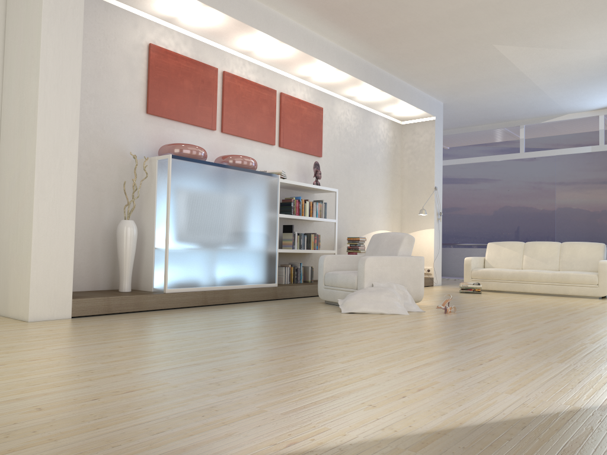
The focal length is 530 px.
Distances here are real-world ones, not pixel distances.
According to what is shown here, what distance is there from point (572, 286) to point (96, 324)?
6.82 metres

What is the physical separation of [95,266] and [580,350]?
4412 mm

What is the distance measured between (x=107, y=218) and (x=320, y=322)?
256cm

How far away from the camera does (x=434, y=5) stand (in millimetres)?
6276

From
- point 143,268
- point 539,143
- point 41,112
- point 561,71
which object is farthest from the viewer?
point 539,143

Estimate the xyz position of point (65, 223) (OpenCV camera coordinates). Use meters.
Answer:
(-2.00, -0.04, 4.42)

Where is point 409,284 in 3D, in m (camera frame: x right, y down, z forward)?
(1.18, 0.64, 5.84)

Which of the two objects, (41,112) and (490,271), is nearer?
(41,112)

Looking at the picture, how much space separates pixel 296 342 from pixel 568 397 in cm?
173

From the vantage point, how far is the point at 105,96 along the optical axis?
216 inches

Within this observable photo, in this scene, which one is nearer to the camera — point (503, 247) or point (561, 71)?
point (561, 71)

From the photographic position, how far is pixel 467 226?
645 inches

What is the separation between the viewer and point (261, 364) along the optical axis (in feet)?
9.23

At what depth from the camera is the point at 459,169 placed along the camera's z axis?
54.0 feet

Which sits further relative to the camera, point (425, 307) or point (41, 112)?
point (425, 307)

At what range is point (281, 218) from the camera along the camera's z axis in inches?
300

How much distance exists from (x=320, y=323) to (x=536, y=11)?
4.78 metres

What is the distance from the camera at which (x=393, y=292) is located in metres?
5.42

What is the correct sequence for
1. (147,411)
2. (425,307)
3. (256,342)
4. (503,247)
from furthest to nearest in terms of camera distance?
1. (503,247)
2. (425,307)
3. (256,342)
4. (147,411)

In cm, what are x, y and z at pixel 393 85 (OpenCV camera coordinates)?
(150, -239, 880)

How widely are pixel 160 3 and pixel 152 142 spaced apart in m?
1.48

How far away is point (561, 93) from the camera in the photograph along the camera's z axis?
377 inches

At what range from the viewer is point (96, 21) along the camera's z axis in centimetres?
542
